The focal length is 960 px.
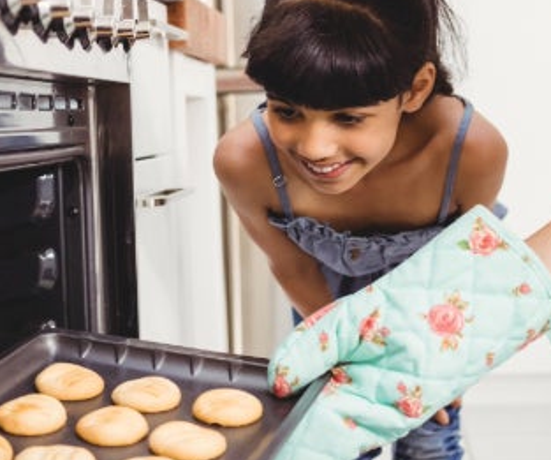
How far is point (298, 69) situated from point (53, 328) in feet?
1.78

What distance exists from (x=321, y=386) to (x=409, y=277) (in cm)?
13

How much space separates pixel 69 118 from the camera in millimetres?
891

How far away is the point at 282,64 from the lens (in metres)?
1.29

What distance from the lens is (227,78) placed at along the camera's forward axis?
8.04 feet

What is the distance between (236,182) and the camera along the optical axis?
5.16 ft

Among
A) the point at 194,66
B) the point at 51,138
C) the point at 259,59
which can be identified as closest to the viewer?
the point at 51,138

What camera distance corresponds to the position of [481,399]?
112 inches

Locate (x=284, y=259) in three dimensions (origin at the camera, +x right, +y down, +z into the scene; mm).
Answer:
(15, 50, 1640)

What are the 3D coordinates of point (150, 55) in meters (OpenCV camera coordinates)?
(-0.15, -0.20, 1.12)

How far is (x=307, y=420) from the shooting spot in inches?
35.8

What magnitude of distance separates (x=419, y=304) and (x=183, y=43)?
2.24 feet

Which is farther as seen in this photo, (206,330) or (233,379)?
(206,330)

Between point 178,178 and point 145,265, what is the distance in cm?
27

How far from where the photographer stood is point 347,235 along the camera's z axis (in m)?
1.51

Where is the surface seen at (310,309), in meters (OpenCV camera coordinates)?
(0.06, 0.13, 1.67)

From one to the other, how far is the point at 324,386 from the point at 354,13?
23.9 inches

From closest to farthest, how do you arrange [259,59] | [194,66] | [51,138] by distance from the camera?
[51,138]
[259,59]
[194,66]

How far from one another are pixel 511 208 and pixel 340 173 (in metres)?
1.44

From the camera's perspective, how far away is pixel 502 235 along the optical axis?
0.89 metres

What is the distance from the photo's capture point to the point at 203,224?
178 centimetres

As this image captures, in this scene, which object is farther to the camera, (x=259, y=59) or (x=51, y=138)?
(x=259, y=59)

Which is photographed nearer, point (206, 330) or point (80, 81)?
point (80, 81)
